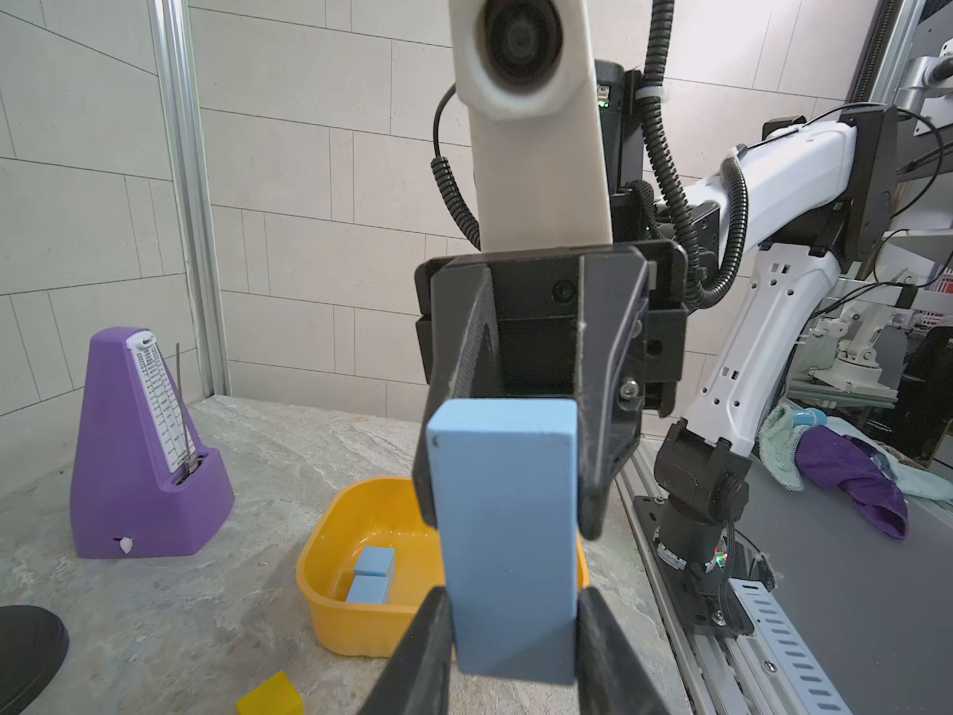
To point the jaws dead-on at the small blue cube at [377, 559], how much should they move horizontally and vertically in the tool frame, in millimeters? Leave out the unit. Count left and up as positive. +127, -216
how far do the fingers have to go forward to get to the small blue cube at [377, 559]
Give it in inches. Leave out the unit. 7.4
